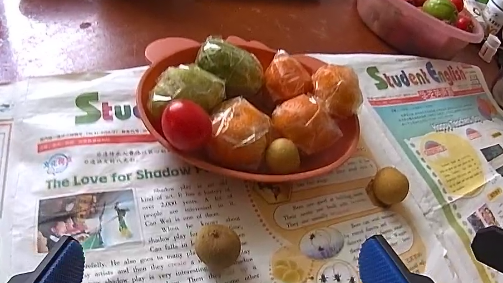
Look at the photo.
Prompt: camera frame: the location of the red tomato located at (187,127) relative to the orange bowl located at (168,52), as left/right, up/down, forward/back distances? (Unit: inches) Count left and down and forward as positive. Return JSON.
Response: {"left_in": -0.8, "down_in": 2.5, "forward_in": -2.8}

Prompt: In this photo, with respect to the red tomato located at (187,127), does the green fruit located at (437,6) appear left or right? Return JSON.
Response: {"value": "right"}

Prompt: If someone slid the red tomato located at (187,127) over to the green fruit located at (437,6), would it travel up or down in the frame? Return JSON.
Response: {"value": "up"}

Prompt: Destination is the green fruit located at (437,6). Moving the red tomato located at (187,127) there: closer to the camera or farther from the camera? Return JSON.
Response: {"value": "farther"}

